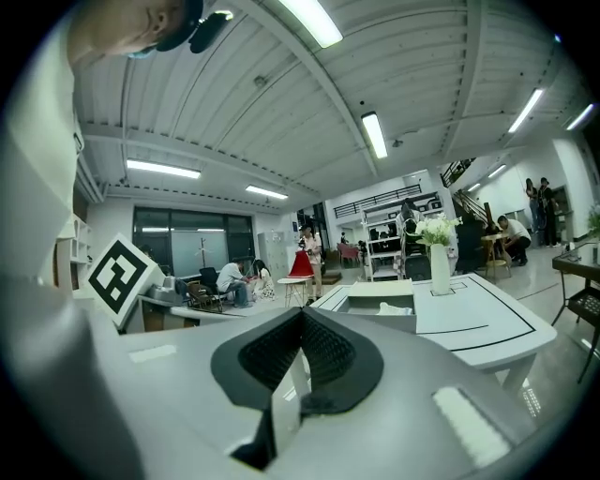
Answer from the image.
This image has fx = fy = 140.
The point at x=297, y=131 sits 1.92m from the camera.
distance from the point at x=318, y=127 to the point at x=259, y=131 is roughly 0.91m
From the viewpoint of this photo, the point at x=354, y=113 is 1.62m away.
Measured point to point, the point at x=334, y=157 and the point at x=297, y=131 are 1.13m apart.
The point at x=279, y=219 and the point at x=354, y=113 are 4.35m apart.
The point at x=288, y=157 is at a depth of 2.54m.
The point at x=334, y=157 has a depth from the camera of 2.75m.
Relative to the camera, the point at x=279, y=219 sits at a depth of 5.49m.
